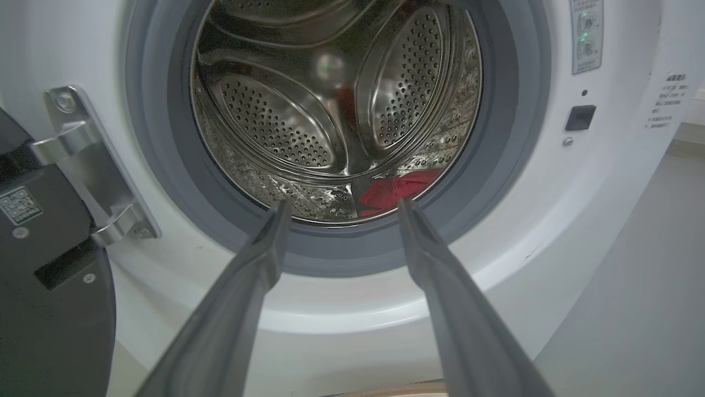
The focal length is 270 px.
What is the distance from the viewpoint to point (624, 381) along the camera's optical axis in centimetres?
45.5

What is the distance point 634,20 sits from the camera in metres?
0.189

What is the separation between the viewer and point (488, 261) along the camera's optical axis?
330 mm

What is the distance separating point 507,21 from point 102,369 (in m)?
0.430

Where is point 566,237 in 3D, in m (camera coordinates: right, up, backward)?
(0.238, -0.051, -0.293)

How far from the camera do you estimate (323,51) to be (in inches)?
21.06

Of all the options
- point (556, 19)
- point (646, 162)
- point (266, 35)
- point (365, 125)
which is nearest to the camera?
point (556, 19)

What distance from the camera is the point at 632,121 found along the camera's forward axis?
0.738ft

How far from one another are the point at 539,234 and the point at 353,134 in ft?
1.451

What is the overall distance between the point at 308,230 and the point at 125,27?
27.0cm

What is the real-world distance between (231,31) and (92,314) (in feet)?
1.626

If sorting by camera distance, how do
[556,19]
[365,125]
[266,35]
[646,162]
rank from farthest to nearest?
[365,125]
[266,35]
[646,162]
[556,19]

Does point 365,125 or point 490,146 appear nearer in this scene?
point 490,146

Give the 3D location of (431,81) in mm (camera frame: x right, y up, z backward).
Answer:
(182, 248, -609)

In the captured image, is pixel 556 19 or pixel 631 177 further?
pixel 631 177

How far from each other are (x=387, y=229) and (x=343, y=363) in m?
0.220

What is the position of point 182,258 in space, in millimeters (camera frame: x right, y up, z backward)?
(-179, -72, -285)

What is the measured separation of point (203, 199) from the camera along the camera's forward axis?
25.0cm

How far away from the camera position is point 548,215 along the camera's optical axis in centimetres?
29.4

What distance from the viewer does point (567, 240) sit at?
296 millimetres

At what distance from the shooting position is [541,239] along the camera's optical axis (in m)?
0.300

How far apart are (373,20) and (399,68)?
11.0 centimetres

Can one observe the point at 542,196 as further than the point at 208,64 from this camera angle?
No
